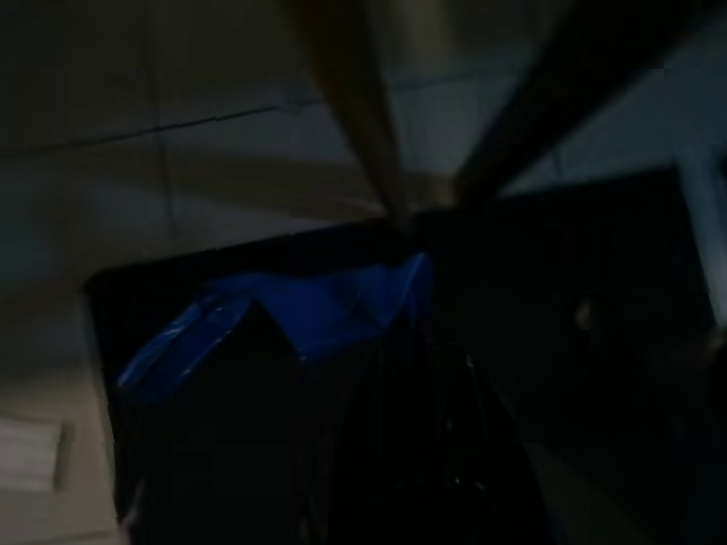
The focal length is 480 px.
Distance between the point at [67, 413] and the point at [707, 322] please
Report lengths in centimeters. -> Approximately 94.6 cm
How far is the point at [388, 139] from where the picture was taken, in centimeters? -> Approximately 39.9 cm
How far from the camera would you say the point at [707, 322] is, in centimeters? -> Approximately 67.9 cm
